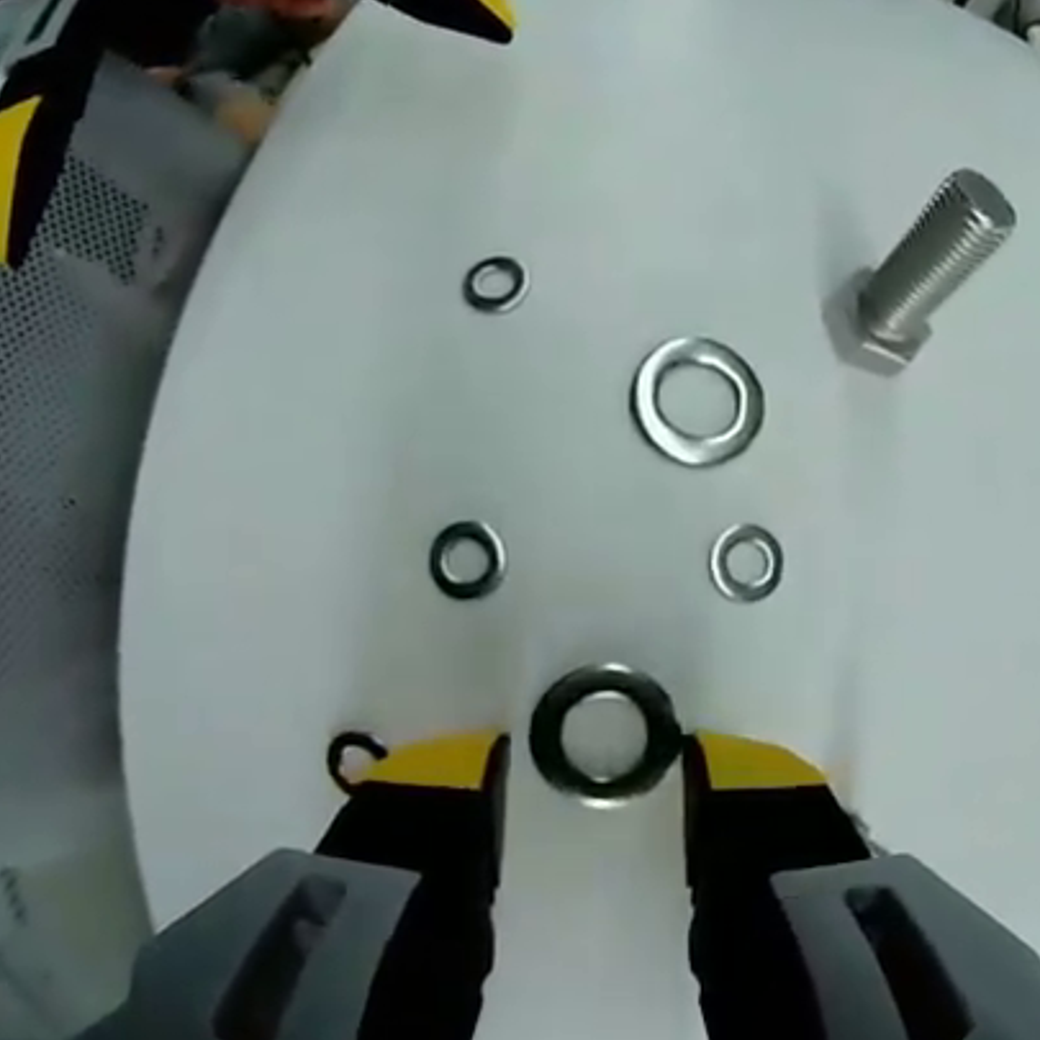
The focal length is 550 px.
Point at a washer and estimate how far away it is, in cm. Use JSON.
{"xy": [686, 353], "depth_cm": 14.3}
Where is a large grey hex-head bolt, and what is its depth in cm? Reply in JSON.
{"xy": [879, 314], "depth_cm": 12.5}
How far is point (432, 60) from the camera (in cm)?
17.9
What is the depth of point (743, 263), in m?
0.150
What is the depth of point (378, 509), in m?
0.137
